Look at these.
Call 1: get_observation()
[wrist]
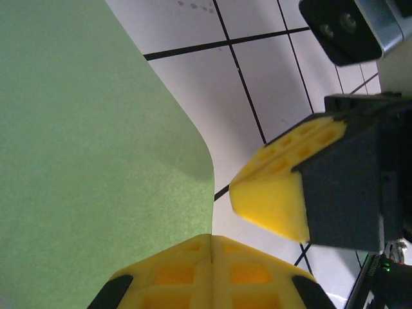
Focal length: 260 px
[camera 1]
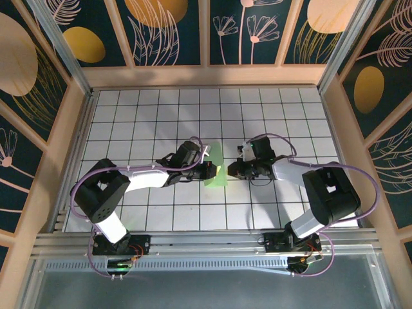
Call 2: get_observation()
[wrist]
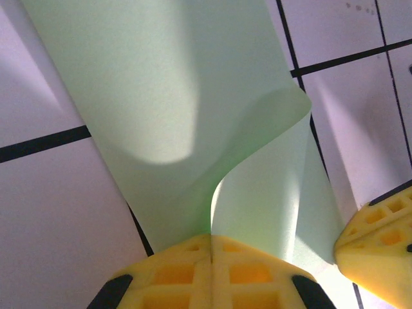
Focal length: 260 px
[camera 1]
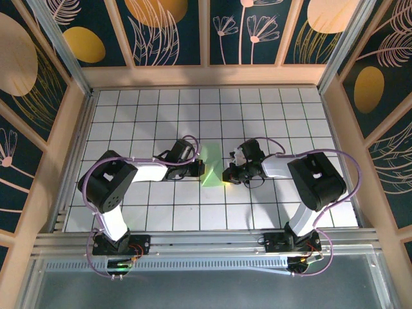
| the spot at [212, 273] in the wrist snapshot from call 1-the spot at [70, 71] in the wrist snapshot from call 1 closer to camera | spot at [212, 273] in the wrist snapshot from call 1 |
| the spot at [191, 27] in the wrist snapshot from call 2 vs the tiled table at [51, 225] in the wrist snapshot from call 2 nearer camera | tiled table at [51, 225] in the wrist snapshot from call 2 |
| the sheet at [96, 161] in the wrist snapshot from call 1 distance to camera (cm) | 12.8 |
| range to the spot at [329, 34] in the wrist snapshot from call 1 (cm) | 12.4 |
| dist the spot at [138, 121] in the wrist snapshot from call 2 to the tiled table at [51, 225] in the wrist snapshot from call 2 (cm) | 4.2 |
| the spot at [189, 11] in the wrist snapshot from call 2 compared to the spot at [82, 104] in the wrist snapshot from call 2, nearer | spot at [82, 104] in the wrist snapshot from call 2 |
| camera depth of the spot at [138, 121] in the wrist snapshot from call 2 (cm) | 8.8 |
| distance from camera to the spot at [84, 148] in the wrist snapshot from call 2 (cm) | 7.9 |
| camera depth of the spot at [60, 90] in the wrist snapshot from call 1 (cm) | 12.1 |
